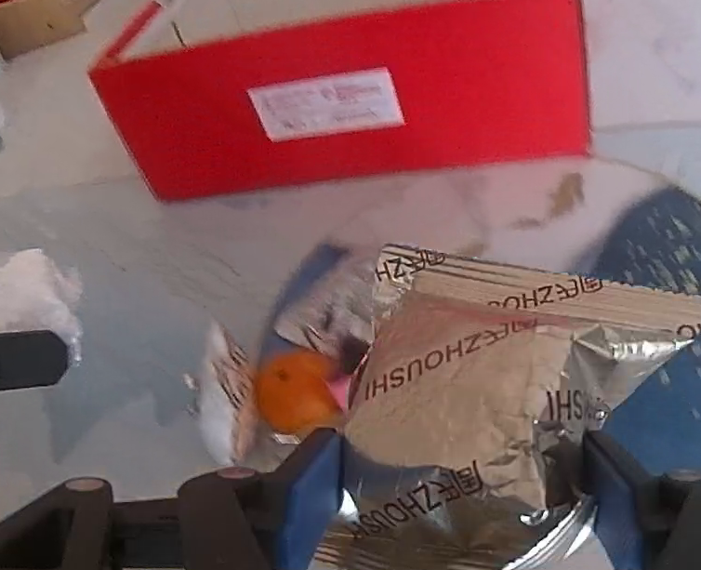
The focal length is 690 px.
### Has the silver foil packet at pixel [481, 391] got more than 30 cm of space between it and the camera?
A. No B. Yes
A.

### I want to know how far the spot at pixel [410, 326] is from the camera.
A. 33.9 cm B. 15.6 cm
B.

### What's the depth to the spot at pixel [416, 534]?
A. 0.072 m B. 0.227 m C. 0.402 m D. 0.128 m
D.

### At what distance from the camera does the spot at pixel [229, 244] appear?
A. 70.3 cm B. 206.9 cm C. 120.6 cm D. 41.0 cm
D.

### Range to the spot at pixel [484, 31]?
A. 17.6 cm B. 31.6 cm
B.

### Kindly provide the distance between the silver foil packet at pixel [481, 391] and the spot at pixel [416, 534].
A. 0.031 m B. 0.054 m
A.

